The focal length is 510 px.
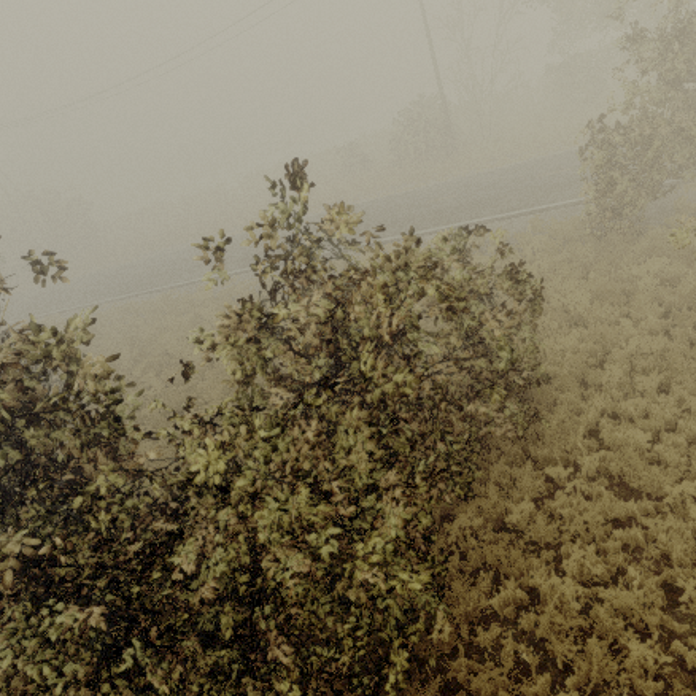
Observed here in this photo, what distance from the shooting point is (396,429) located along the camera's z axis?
5112 mm

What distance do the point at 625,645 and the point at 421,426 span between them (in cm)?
354

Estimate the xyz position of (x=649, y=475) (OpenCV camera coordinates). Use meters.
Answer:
(4.55, 1.93, 7.31)

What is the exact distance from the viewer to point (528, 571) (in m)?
7.16

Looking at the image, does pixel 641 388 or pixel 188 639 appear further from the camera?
pixel 641 388

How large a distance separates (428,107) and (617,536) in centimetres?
3130

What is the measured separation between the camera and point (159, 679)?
4695 mm

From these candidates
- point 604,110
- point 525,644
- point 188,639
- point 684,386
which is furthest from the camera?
point 604,110

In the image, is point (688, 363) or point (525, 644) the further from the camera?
point (688, 363)

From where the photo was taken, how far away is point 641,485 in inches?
302

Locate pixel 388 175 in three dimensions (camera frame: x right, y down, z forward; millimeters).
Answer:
(2512, -10288, 30560)

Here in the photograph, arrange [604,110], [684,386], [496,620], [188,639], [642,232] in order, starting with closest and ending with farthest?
[188,639] → [496,620] → [684,386] → [642,232] → [604,110]

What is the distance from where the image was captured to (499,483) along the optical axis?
28.4ft

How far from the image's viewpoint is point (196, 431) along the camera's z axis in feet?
18.6

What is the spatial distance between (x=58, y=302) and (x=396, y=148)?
78.4 feet

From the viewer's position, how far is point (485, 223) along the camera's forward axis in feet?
64.0

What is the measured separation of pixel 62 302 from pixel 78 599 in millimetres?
32720

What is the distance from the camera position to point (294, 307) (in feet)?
18.6

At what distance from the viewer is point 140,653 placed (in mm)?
4813

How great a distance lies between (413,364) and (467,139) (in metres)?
32.0

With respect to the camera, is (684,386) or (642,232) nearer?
(684,386)
